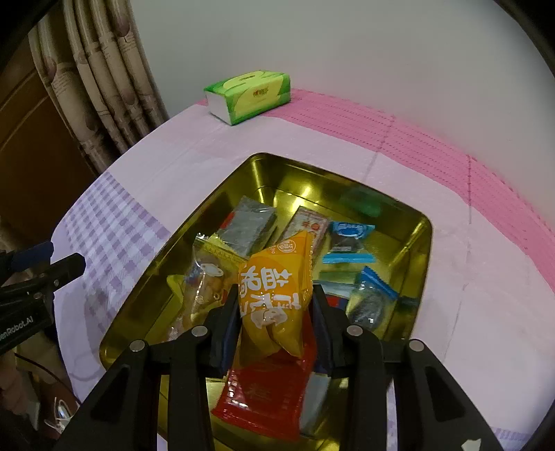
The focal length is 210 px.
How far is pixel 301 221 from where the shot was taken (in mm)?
176

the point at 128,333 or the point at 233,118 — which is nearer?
the point at 128,333

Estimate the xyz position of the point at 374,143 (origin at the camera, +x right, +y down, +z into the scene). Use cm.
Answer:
(14.4, -13.6, 26.4)

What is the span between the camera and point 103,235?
220 millimetres

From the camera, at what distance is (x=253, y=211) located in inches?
7.17

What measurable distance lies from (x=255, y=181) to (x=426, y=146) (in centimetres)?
28.1

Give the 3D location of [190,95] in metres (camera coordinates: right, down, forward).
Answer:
(-0.308, -0.513, 0.604)

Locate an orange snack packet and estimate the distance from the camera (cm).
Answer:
(274, 295), 9.3 cm

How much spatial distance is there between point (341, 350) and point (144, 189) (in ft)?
0.988

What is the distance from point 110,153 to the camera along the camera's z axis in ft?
2.242

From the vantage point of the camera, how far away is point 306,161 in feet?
0.820

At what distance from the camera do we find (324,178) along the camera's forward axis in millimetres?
176

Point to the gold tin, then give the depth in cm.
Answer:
(264, 173), 20.8 cm

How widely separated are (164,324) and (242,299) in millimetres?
109

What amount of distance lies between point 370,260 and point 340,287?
0.033m

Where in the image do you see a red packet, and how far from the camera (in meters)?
[264,396], 0.104 meters

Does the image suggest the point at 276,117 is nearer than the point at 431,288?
No

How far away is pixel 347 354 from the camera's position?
6.7 cm

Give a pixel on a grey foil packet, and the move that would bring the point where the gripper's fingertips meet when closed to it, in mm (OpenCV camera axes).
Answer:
[248,226], offset (-23, -45, 46)

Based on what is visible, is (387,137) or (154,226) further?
(387,137)

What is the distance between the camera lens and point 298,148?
0.266 metres
